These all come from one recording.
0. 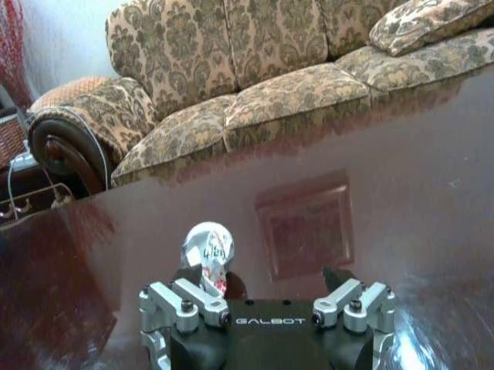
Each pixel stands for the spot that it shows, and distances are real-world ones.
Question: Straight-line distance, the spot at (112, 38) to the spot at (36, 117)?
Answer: 25.1 inches.

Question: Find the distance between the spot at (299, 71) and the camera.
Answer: 51.2 inches.

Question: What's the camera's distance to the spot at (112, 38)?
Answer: 59.2 inches.

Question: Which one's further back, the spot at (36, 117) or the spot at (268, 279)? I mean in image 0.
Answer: The spot at (36, 117).

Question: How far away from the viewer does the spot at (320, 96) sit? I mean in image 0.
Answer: 36.9 inches.

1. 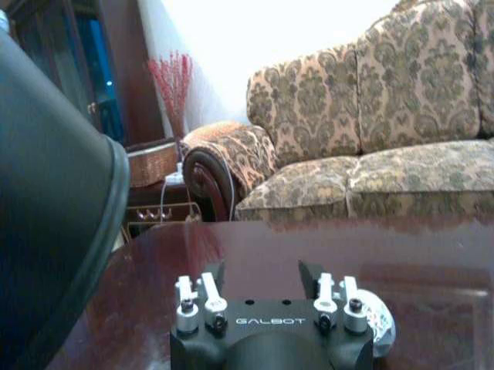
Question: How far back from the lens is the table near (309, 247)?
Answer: 21.1 inches.

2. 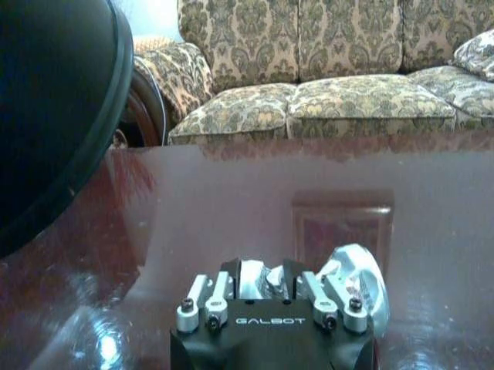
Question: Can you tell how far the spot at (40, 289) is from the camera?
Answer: 12.0 inches.

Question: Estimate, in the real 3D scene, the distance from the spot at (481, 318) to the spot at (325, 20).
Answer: 55.0 inches.

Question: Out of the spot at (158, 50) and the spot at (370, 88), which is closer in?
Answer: The spot at (370, 88).

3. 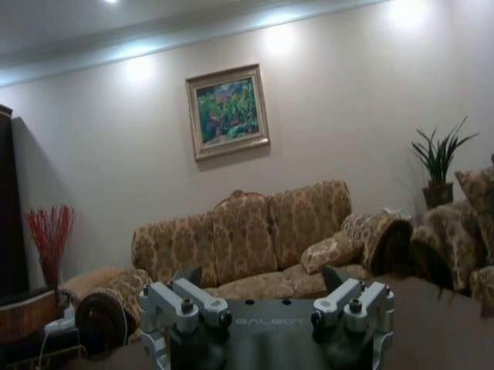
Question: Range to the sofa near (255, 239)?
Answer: 89.1 inches.

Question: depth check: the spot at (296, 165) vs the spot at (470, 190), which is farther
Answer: The spot at (296, 165).

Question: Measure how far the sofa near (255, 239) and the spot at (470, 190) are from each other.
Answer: 59.4 inches.

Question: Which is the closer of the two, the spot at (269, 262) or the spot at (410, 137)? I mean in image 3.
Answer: The spot at (269, 262).

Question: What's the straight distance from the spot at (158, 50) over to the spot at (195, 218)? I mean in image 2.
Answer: 44.3 inches.

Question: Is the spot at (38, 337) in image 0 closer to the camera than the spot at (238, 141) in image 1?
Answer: Yes.

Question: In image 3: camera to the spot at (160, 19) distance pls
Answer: 105.5 inches.

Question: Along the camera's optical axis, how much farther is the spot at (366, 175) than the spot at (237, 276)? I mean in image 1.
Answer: 21.4 inches.

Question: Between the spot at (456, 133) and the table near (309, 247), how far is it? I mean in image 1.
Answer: 45.8 inches.

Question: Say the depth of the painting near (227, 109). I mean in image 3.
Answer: 105.0 inches.

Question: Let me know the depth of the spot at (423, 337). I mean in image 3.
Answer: 27.8 inches.

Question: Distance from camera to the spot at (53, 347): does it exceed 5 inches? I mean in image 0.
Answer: Yes.

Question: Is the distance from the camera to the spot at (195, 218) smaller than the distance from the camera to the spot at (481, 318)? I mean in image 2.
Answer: No.

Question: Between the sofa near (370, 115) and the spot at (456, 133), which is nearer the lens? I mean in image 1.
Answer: The spot at (456, 133).

